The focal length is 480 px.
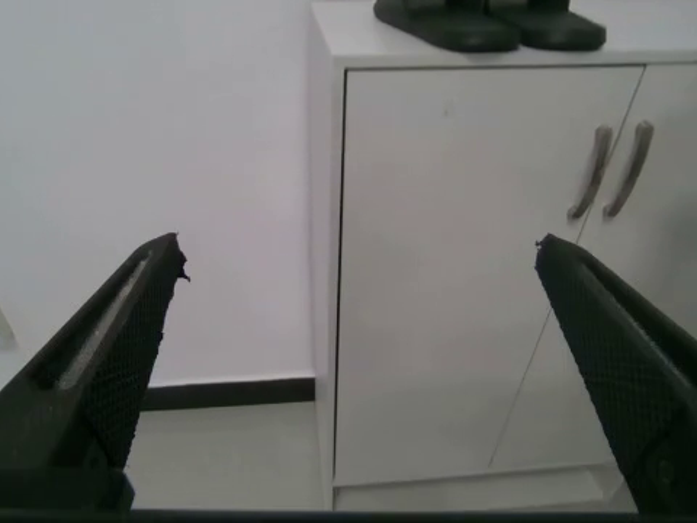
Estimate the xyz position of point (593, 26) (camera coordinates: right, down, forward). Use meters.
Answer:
(0.184, -0.177, 0.364)

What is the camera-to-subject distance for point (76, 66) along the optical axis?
1.773ft

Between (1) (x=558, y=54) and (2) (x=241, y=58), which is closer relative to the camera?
(1) (x=558, y=54)

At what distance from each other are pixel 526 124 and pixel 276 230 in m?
0.406

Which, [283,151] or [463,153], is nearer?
[463,153]

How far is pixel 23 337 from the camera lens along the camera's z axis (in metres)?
0.743

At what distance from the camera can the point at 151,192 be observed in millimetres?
641

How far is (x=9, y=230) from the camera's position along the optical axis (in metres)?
0.636

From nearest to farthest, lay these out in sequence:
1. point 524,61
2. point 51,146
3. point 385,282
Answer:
1. point 524,61
2. point 385,282
3. point 51,146

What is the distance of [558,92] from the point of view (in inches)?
14.91

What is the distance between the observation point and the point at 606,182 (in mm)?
436

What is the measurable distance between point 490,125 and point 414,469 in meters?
0.532

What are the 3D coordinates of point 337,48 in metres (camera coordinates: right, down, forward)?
(-0.009, -0.154, 0.340)

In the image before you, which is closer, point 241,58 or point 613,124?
point 613,124

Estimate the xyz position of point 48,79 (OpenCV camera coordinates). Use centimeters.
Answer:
(-36.1, -21.9, 54.3)

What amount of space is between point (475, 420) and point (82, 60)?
678mm

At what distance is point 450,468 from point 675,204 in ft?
1.573

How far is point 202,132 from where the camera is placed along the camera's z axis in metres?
0.608

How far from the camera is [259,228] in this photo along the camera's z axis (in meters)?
0.696

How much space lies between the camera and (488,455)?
0.717 m

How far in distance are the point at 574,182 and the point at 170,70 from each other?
0.468m

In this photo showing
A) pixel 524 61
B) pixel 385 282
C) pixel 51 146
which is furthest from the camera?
pixel 51 146

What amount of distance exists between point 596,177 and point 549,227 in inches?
2.32
